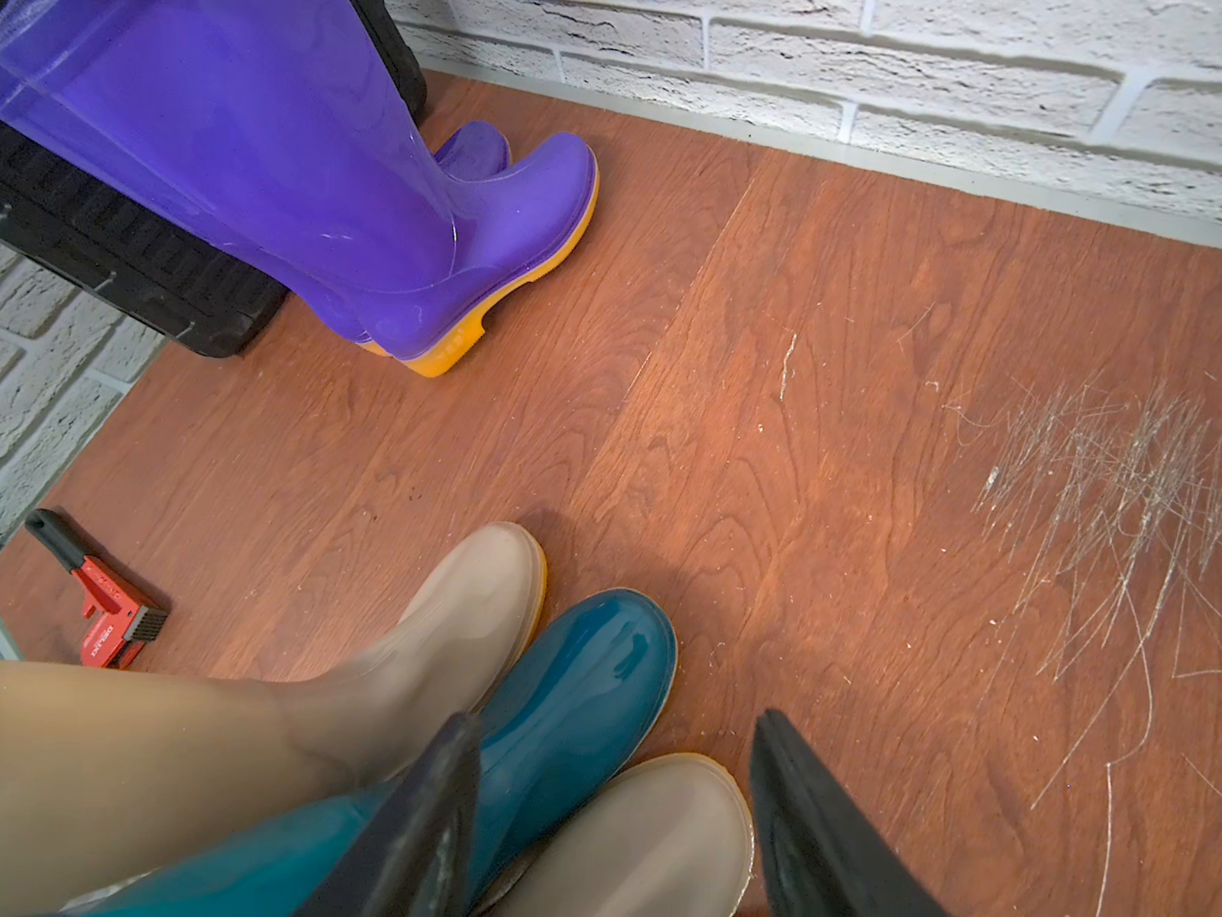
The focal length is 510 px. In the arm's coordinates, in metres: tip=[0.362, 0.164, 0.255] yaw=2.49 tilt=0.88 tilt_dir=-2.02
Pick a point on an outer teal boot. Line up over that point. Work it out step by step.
Outer teal boot: pixel (574, 708)
Going straight down, the gripper lands at: (712, 698)
Error right in the image ≈ -0.071 m
Error up in the image ≈ -0.004 m
Image right, in the arm's axes = (cos(yaw), sin(yaw)) = (cos(2.49), sin(2.49)) = (-0.795, 0.606)
Image up, in the arm's axes = (-sin(yaw), cos(yaw)) = (-0.606, -0.795)
Move = error right * image right + error up * image up = -0.071 * (-0.795, 0.606) + (-0.004) * (-0.606, -0.795) = (0.059, -0.040) m
Goal = tip + move = (0.362, 0.164) + (0.059, -0.040) = (0.421, 0.124) m
Distance to move = sqrt(0.059^2 + (-0.040)^2) = 0.071 m
Already lined up (within 0.02 m)? 0.071 >= 0.02, so no
